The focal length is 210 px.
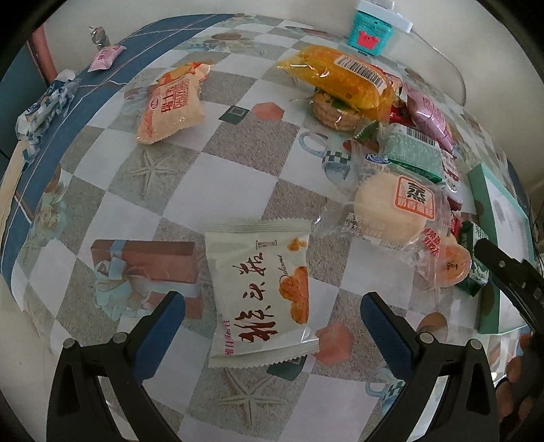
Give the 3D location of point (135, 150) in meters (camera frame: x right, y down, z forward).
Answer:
(-0.120, -0.073, 0.145)

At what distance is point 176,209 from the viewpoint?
0.440 feet

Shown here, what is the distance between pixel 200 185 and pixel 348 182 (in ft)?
0.371

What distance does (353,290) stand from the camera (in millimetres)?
131

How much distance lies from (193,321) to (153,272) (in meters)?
0.042

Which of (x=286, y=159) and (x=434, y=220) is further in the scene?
(x=286, y=159)

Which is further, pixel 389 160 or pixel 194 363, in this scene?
pixel 389 160

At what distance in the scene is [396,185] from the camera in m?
0.114

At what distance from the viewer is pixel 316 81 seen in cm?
14.6

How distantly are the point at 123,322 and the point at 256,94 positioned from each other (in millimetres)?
229

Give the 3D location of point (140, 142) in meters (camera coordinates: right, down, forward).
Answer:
(-0.111, -0.078, 0.140)

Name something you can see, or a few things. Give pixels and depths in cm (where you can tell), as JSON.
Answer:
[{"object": "white snack packet", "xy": [262, 292], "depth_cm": 10.7}, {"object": "clear-wrapped bun", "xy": [391, 211]}, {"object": "desk", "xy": [235, 177], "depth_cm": 14.6}]

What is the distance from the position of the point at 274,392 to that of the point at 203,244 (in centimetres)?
10.8

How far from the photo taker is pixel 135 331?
0.065 meters

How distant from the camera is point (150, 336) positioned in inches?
2.59

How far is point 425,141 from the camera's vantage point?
141mm

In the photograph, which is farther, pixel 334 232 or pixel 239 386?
pixel 334 232

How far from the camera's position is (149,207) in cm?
13.2
